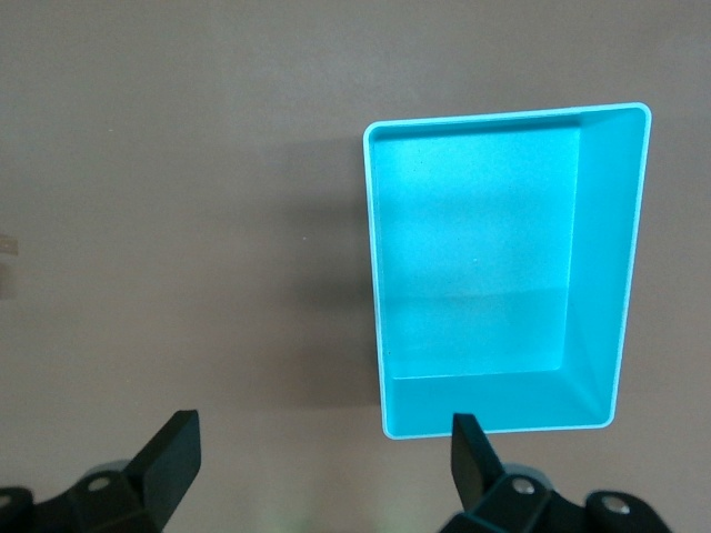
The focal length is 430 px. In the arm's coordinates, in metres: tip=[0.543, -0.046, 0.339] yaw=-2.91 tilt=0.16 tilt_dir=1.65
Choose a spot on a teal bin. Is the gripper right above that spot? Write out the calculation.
Teal bin: at (504, 215)
Spot straight below the gripper: (352, 241)
Offset right in the picture ≈ 0.171 m
Offset up in the picture ≈ 0.027 m
Picture right, in the arm's axes = (cos(yaw), sin(yaw)) = (cos(-2.91), sin(-2.91)) = (-0.973, -0.230)
Picture up, in the arm's axes = (-sin(yaw), cos(yaw)) = (0.230, -0.973)
Move = offset right × picture right + offset up × picture up = 0.171 × (-0.973, -0.230) + 0.027 × (0.230, -0.973) = (-0.160, -0.066) m
Target = tip + move = (0.543, -0.046) + (-0.160, -0.066) = (0.383, -0.112) m
Distance to move = √((-0.160)² + (-0.066)²) = 0.173 m
Lined up (within 0.02 m)? 0.173 ≥ 0.02, so no
